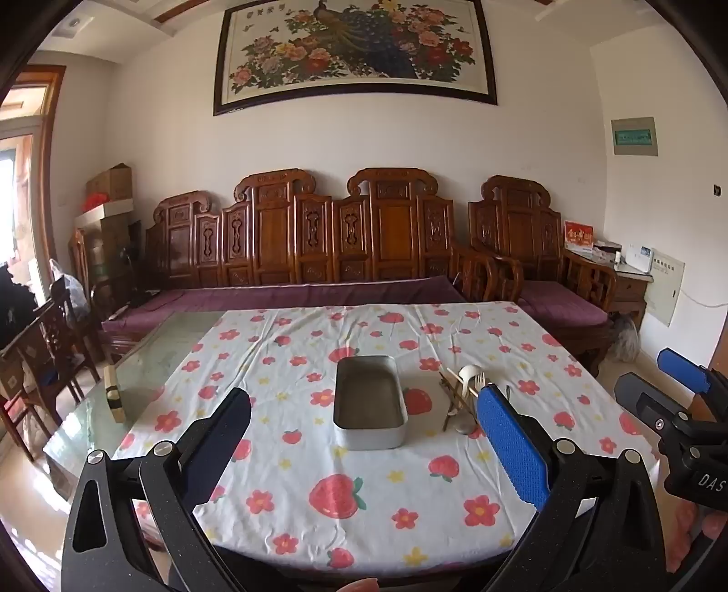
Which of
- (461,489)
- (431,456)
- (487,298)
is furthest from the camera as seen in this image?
(487,298)

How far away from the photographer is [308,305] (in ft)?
4.17

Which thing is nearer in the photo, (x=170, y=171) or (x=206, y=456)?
(x=206, y=456)

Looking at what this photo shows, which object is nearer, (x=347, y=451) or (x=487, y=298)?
(x=347, y=451)

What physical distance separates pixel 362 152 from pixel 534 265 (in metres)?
1.27

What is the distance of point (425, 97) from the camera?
1.30 meters

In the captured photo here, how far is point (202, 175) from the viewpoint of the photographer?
1472mm

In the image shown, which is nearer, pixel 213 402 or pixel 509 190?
pixel 213 402

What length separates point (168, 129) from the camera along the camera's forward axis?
131.3cm

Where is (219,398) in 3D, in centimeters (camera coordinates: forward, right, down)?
(53.4, -31.4, 19.4)

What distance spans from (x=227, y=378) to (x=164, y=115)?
2.04 meters

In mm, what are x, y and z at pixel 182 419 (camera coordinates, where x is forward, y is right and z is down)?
(464, -379, 228)

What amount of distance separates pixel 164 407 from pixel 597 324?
1.72 metres

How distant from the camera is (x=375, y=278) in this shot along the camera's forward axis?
5.220ft

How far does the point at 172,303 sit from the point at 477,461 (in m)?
1.65

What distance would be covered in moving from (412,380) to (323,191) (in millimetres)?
1321

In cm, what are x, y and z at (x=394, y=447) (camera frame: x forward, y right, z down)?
(42.7, 5.1, 22.9)

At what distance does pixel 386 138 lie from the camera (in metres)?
1.42

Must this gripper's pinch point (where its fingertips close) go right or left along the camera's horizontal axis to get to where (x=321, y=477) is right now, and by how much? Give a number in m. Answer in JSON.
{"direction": "left", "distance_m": 0.065}

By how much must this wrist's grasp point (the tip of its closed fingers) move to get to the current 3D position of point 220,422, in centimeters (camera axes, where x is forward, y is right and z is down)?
(-4.7, -5.0, 0.5)

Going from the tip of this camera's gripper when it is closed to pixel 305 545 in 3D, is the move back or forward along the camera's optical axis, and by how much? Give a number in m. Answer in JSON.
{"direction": "forward", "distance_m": 0.133}

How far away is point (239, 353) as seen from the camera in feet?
2.31

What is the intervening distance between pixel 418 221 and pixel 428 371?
3.684ft

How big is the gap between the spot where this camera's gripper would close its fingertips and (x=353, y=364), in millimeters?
478

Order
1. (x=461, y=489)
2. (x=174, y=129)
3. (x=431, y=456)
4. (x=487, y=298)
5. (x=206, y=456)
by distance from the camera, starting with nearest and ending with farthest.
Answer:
(x=206, y=456), (x=461, y=489), (x=431, y=456), (x=487, y=298), (x=174, y=129)

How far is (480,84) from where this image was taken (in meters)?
1.21

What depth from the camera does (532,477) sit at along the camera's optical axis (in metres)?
0.06
